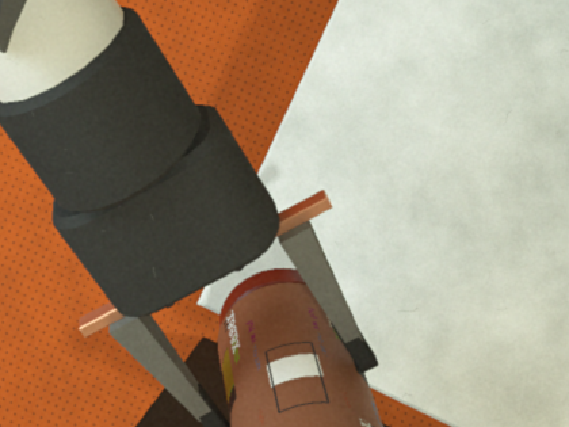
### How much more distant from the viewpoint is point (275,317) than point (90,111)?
about 13.7 cm

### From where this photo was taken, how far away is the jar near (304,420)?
about 49.5 cm

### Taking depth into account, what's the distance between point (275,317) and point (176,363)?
about 5.9 cm

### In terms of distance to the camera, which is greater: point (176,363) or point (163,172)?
point (176,363)

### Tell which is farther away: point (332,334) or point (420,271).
point (420,271)

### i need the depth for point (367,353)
about 53.9 cm

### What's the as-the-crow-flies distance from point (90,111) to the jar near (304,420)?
about 16.7 cm

